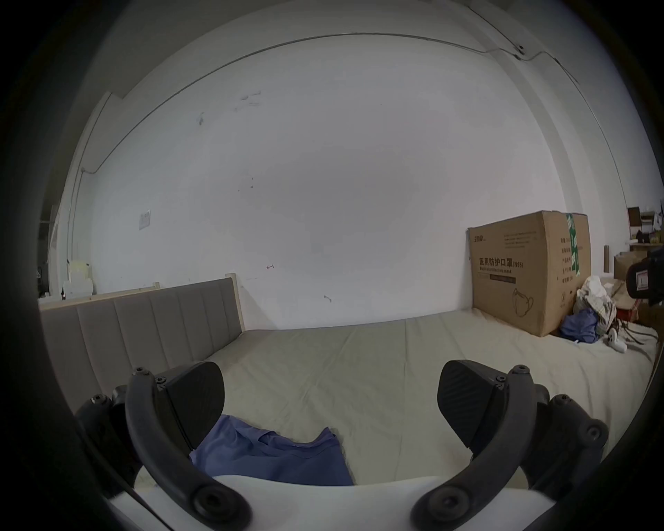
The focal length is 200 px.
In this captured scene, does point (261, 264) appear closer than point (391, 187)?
No

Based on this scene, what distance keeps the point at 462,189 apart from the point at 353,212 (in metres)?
0.75

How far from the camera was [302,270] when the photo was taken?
1.16m

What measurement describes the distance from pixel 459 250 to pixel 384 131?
0.91 meters

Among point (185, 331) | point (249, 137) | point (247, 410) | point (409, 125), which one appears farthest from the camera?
point (249, 137)

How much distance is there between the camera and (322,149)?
3.656 ft

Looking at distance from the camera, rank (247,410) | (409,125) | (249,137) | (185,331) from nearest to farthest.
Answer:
(247,410) < (185,331) < (409,125) < (249,137)

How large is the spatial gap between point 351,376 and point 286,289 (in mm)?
723

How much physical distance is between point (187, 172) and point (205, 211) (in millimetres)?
470

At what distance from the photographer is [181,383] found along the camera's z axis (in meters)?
0.05

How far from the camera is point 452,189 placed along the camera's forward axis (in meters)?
1.04

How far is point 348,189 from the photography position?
1111 mm

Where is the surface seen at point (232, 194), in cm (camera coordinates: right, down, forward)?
(-68.8, -49.5, 118.8)

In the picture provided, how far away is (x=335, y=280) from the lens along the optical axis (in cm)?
114.1

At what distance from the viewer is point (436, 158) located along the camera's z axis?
3.403 feet

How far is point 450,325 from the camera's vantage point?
0.84m

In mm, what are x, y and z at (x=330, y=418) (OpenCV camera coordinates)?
(-4, 375, 387)

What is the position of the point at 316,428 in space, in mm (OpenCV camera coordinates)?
(-36, 379, 355)

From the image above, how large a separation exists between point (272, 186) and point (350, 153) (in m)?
0.54

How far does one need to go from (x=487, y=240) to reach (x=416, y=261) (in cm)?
44.1

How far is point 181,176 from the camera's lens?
4.053ft

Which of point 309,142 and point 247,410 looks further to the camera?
point 309,142
